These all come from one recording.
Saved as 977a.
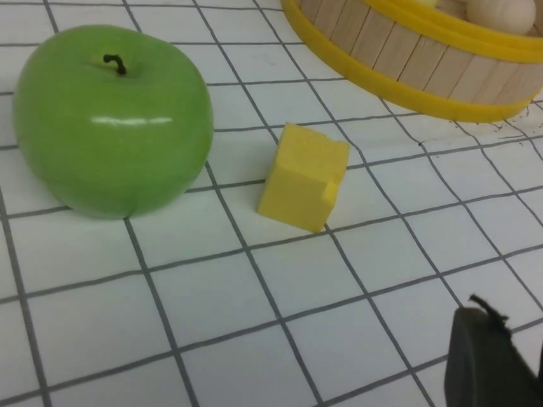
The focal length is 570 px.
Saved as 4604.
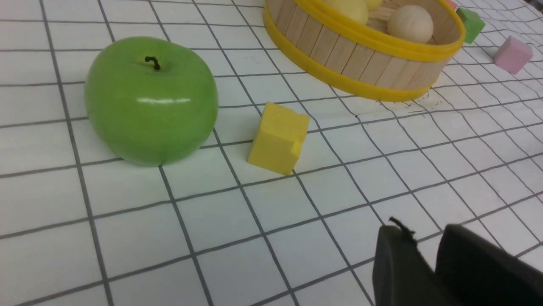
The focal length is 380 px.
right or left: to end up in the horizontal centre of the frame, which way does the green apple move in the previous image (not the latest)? right
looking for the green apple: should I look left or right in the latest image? left
